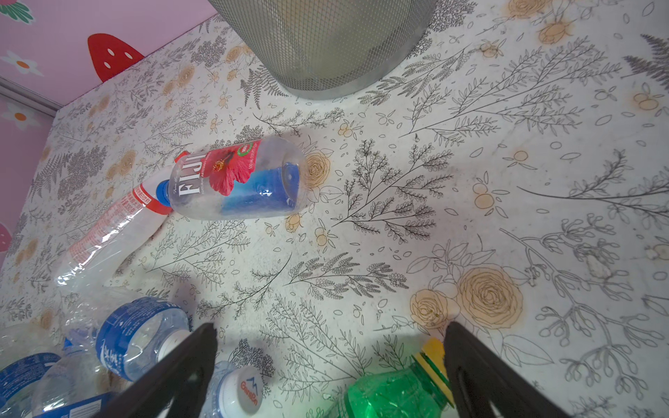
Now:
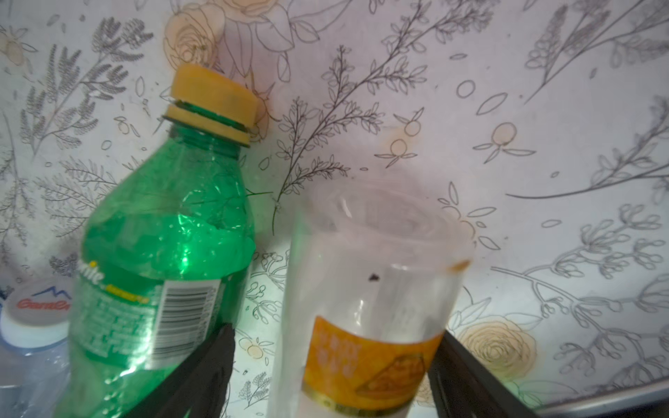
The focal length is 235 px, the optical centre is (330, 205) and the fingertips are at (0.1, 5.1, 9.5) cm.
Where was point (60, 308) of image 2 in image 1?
[252, 400]
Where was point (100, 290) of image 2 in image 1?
out of view
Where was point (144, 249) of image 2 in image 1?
out of view
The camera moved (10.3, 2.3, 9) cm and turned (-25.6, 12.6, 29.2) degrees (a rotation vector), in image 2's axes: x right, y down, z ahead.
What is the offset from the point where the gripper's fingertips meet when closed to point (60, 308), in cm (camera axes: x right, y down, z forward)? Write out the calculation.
Same point in image 1: (252, 400)
Lens distortion: small
With the camera's turn undone = (252, 400) rotated by (25.6, -12.6, -29.2) degrees = (283, 293)
Parallax in x = 283 - 60 = 223 px
Pixels from centre = 283 - 330 = -47 px
Depth = (focal length * move right - pixels from centre * move ahead) / parallax = (235 * 10.3 - (-47) * 9) / 223 = (2420.5 - (-423)) / 223 = 2843.5 / 223 = 12.8 cm
Right of the camera ≈ -14.8 cm
Down from the camera ≈ 5.2 cm
From the fingertips = (right, down, depth) - fingertips = (-14.8, 5.2, 12.8) - (0.1, 5.1, 9.5) = (-14.9, 0.1, 3.3) cm
Between the fingers? no
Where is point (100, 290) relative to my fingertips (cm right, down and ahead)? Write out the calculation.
Same point in image 1: out of view, so can't triangulate
Estimated depth ≈ 7.5 cm
Right of the camera = (x - centre x) * depth / focal length = (100 - 330) * 7.5 / 235 = -7.3 cm
Down from the camera = (y - centre y) * depth / focal length = (290 - 205) * 7.5 / 235 = 2.7 cm
From the fingertips = (right, down, depth) - fingertips = (-7.3, 2.7, 7.5) - (0.1, 5.1, 9.5) = (-7.4, -2.4, -2.0) cm
Between the fingers? no
